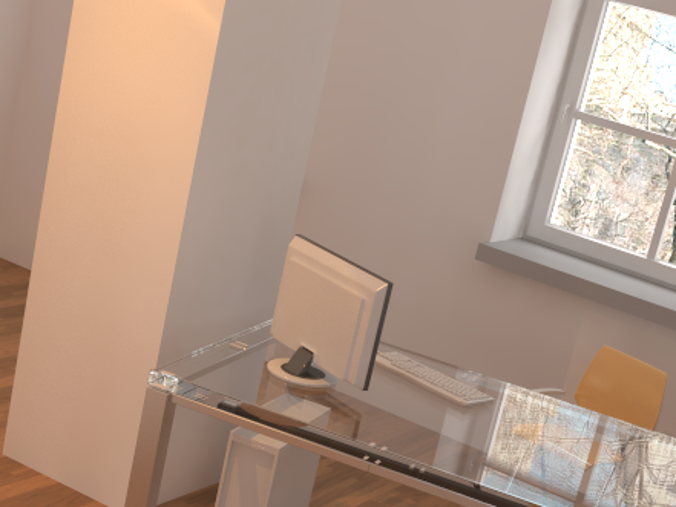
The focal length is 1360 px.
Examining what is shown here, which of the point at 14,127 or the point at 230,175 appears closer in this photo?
the point at 230,175

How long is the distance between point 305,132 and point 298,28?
43cm

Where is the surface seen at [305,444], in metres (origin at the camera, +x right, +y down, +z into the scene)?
(-0.10, 0.59, 4.20)

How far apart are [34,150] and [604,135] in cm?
328

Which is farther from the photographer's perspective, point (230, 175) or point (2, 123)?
point (2, 123)

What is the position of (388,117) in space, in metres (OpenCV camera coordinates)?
(0.24, -0.64, 6.49)

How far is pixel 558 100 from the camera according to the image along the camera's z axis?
21.0ft

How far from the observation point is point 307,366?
180 inches

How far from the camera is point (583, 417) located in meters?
4.84

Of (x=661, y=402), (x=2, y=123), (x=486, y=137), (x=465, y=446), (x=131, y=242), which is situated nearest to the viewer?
(x=465, y=446)

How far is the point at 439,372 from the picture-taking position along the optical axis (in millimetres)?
4893

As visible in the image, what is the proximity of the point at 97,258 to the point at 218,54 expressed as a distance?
2.91 feet

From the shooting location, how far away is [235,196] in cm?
496

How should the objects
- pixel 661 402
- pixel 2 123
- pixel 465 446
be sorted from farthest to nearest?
pixel 2 123 > pixel 661 402 > pixel 465 446

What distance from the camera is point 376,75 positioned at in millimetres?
6506

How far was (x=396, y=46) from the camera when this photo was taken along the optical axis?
644cm

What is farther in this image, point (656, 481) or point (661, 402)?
point (661, 402)

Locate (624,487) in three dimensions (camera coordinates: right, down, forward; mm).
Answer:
(908, 741, 4215)

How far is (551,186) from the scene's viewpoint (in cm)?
643

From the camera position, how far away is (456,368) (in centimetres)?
509

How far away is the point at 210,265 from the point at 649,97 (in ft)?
12.8

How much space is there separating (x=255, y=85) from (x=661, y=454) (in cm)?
192

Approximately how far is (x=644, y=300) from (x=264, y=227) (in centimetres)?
174
